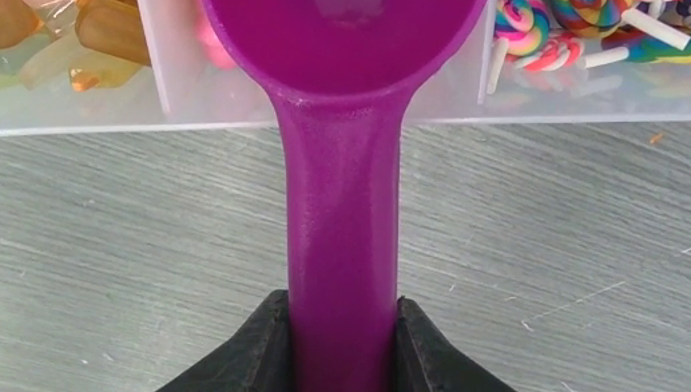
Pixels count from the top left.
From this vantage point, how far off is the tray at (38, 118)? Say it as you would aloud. Fourteen centimetres.
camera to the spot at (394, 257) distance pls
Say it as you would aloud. Twelve centimetres.
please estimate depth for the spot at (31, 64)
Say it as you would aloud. Fifteen centimetres.
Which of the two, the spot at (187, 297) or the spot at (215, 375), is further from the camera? The spot at (187, 297).
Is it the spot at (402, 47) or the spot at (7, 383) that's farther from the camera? The spot at (7, 383).
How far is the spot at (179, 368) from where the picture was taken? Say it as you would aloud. Twenty-six centimetres.
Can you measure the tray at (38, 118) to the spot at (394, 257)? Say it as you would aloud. Nine centimetres.
